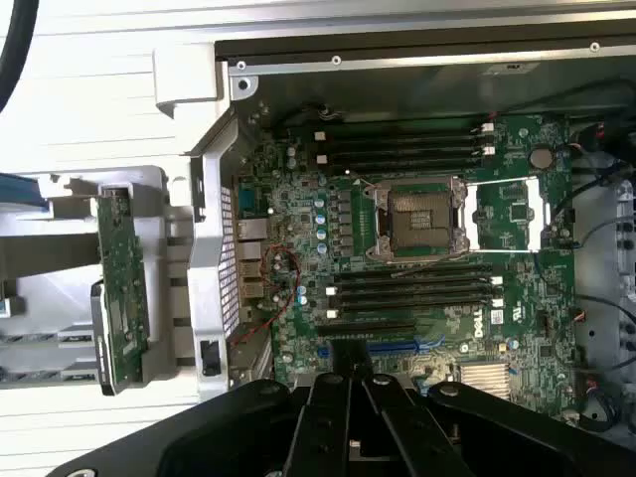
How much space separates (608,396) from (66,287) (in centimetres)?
52.6

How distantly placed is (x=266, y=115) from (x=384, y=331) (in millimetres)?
214

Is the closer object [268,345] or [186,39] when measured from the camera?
[268,345]

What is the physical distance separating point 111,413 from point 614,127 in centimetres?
55.4

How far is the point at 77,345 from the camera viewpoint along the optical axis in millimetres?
352

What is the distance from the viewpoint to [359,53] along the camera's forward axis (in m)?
0.206

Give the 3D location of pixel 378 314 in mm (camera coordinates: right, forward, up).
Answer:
(56, 363, -66)

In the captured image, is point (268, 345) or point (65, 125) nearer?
point (268, 345)

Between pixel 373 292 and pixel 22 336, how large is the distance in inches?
13.13

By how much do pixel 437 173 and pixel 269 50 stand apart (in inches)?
8.21

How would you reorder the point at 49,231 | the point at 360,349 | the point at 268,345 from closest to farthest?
the point at 360,349 < the point at 268,345 < the point at 49,231

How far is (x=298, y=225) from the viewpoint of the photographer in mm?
361

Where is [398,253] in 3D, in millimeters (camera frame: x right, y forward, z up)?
(75, 361, -10)

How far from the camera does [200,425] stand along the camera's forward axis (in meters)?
0.086

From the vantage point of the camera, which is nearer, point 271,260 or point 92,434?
point 271,260

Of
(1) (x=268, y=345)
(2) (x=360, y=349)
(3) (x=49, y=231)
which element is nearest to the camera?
(2) (x=360, y=349)

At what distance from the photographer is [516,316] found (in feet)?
1.203

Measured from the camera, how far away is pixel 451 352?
1.204ft

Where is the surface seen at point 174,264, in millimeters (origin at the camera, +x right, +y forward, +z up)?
(-139, 380, -21)

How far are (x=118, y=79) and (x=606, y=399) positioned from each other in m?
0.554

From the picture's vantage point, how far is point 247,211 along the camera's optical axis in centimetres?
35.1

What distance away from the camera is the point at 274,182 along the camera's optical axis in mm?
360

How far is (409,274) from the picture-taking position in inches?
14.23
